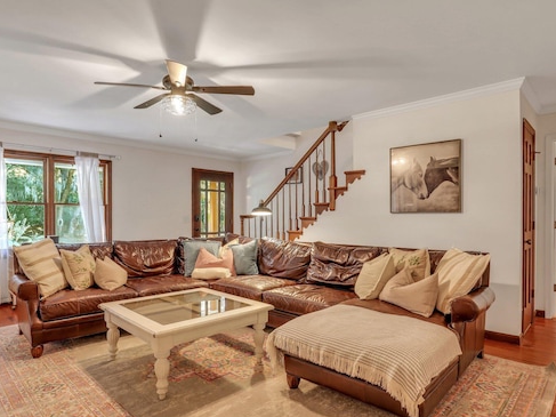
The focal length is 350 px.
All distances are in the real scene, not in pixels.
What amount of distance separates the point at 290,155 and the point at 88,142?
3.59 m

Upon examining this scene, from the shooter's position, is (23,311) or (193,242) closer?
(23,311)

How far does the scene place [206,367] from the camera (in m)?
2.72

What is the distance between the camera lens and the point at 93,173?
17.7ft

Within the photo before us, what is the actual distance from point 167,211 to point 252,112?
3.04 meters

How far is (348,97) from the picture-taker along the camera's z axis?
390cm

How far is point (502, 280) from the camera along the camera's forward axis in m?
3.46

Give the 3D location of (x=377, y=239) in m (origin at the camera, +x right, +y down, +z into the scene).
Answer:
(1.23, 0.39, 4.36)

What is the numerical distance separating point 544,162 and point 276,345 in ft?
13.2

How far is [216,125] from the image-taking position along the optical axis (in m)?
5.06

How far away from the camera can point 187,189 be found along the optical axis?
688 cm

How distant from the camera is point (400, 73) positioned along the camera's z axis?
323 cm

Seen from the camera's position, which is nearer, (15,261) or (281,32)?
(281,32)

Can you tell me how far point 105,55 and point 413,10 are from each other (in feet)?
7.43

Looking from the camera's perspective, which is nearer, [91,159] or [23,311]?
[23,311]

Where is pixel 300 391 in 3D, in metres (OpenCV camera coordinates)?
(0.15, 1.25, 2.37)

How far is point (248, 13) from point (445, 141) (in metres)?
2.60

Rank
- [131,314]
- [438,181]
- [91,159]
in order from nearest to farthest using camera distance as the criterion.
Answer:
[131,314], [438,181], [91,159]

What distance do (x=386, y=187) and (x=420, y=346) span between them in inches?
101

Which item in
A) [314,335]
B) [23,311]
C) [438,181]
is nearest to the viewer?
[314,335]

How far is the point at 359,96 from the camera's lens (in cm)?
387

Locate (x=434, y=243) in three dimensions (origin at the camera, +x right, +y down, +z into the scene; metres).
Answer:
(1.72, 0.39, 3.89)

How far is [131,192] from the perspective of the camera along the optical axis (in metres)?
6.04
